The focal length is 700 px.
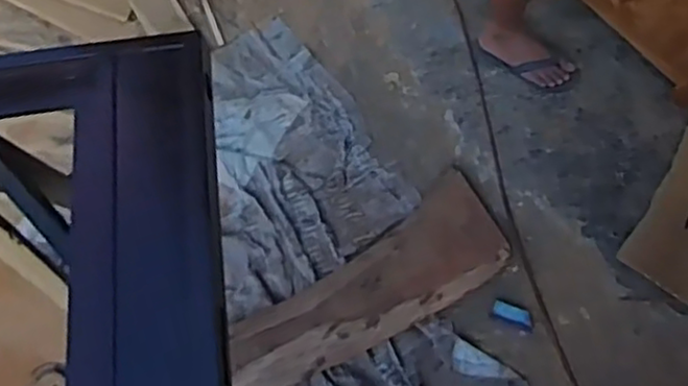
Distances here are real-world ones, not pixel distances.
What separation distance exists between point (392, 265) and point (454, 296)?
14.9 cm

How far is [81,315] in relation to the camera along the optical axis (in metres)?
0.77

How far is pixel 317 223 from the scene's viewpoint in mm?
1605

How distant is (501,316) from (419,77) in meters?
0.59

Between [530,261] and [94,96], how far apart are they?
3.193ft

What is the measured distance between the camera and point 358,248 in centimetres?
156.6

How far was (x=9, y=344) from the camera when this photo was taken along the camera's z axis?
0.79m

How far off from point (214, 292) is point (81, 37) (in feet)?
4.33

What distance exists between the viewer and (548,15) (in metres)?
1.64

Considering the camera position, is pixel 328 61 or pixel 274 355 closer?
pixel 274 355

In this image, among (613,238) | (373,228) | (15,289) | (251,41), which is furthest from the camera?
(251,41)

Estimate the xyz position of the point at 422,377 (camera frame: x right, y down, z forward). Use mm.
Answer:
(163, 372, 1449)

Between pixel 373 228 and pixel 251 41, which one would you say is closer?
pixel 373 228

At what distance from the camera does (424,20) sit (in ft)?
5.55

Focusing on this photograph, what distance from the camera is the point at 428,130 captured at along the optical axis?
1.62 meters

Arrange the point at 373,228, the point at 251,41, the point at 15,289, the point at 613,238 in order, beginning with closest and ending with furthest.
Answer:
the point at 15,289 → the point at 613,238 → the point at 373,228 → the point at 251,41

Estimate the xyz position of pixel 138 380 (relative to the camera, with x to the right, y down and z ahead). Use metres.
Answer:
(-0.190, 0.175, 0.718)

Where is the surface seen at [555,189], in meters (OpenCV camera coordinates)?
(0.460, -0.006, 1.475)

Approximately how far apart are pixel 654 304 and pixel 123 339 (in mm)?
1057

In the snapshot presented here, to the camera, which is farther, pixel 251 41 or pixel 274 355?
pixel 251 41

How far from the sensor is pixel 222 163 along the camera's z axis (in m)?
1.66

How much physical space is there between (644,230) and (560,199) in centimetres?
18.7

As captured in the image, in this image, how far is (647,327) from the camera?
4.511 feet
